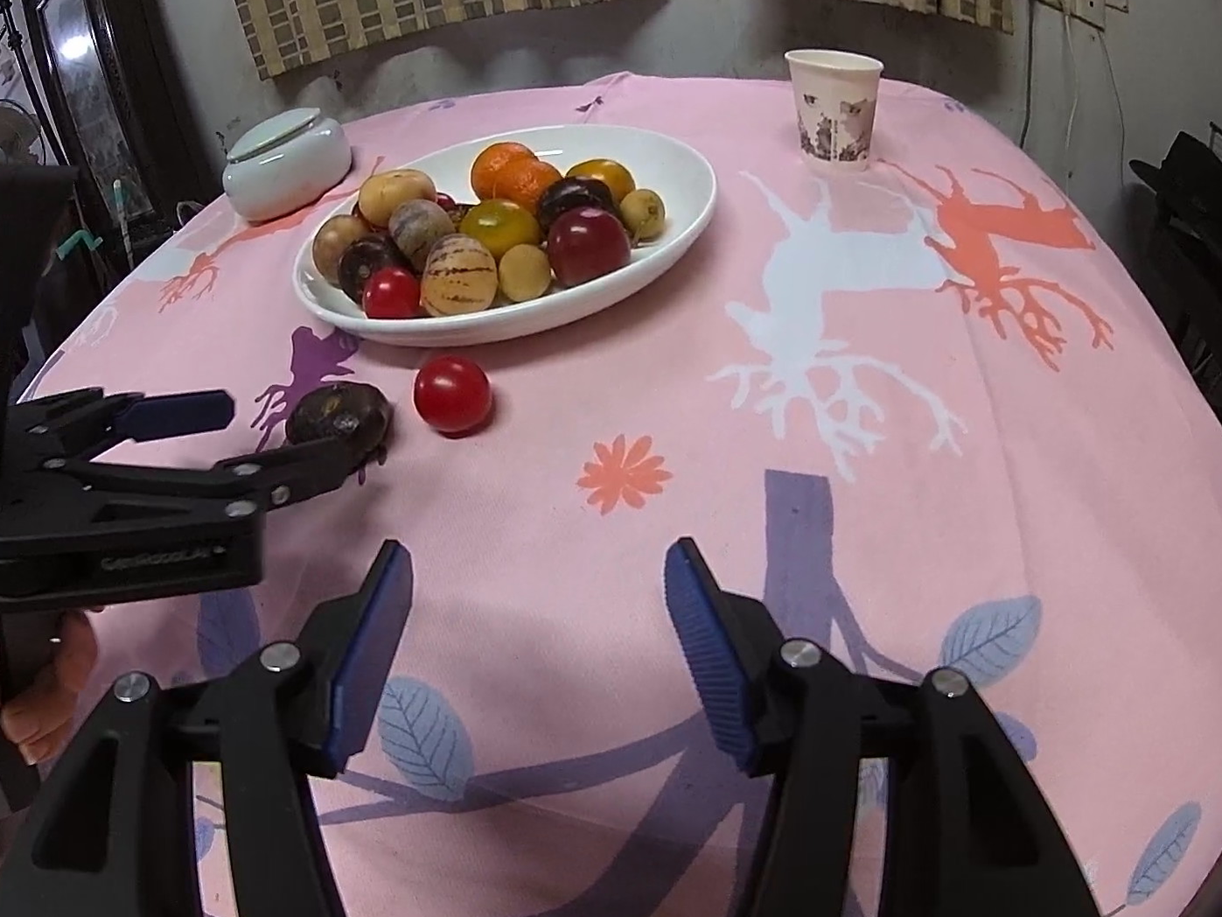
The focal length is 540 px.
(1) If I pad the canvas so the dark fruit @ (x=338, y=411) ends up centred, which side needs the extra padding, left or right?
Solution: Left.
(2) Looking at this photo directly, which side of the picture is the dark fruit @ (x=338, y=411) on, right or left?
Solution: Left.
